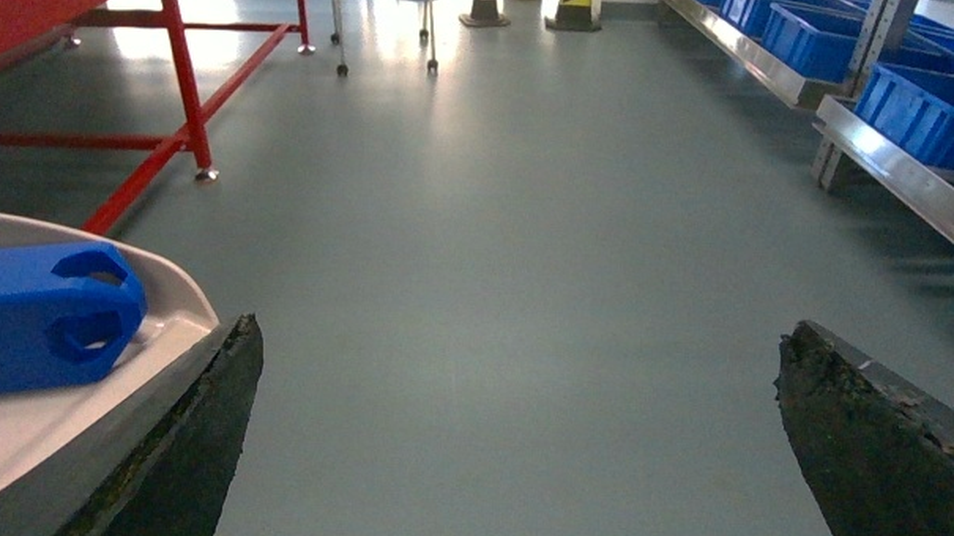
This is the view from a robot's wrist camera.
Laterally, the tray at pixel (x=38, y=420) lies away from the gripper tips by 0.177 m to the left.
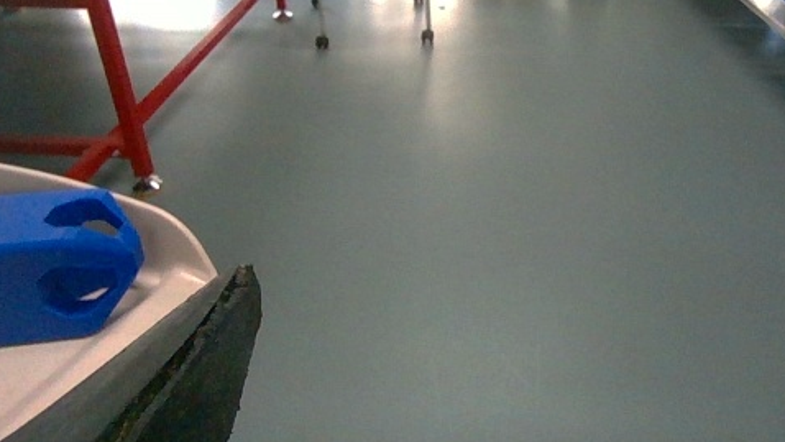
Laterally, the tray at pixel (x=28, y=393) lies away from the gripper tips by 0.172 m to the left.
